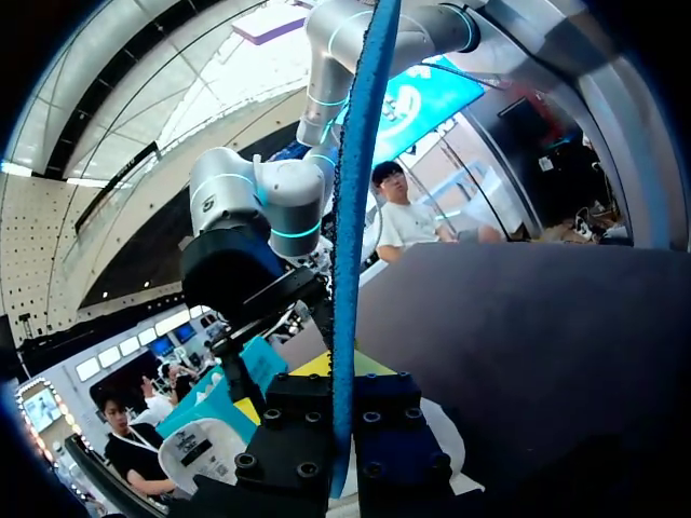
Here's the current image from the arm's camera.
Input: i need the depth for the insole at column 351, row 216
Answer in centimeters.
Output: 5 centimeters.
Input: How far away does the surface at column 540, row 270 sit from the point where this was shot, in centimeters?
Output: 24 centimeters.
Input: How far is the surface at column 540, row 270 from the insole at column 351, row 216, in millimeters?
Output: 341 millimeters.
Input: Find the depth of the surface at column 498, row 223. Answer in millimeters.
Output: 1529 millimeters.
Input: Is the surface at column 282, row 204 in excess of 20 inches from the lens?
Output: Nope.
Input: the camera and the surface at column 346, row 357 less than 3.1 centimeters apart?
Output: Nope.
